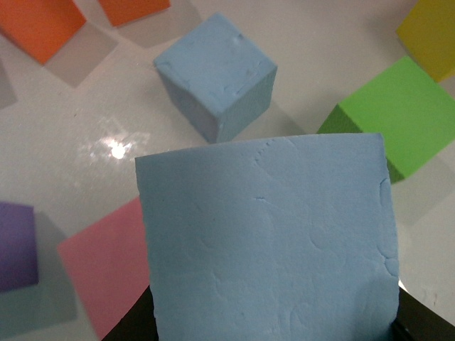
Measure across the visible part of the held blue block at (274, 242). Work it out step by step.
Real size: about 5.7 cm
Endpoints: (147, 250), (396, 235)
Apparent size = sqrt((396 - 147)^2 + (250 - 235)^2) = 249 px
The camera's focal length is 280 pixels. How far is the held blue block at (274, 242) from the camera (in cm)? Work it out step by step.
Distance from the camera = focal length * real size / apparent size = 280 * 5.7 / 249 = 6.4 cm
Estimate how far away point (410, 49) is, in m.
0.254
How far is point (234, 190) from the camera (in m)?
0.064
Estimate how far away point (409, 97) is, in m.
0.177
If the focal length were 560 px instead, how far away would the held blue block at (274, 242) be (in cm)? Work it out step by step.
Distance from the camera = focal length * real size / apparent size = 560 * 5.7 / 249 = 12.8 cm
